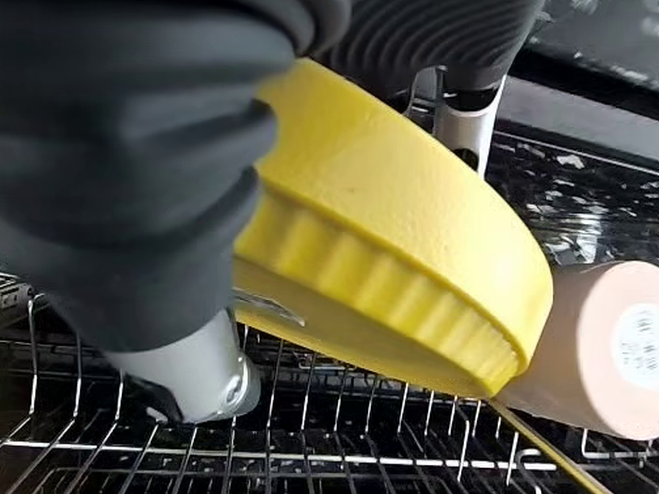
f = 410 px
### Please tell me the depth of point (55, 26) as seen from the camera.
0.042 meters

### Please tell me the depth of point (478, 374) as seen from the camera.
0.123 meters

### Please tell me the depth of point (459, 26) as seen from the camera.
0.078 meters

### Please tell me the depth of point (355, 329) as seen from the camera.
0.119 meters

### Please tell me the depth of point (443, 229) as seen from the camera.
0.096 meters

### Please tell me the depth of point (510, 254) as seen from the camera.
0.109 meters

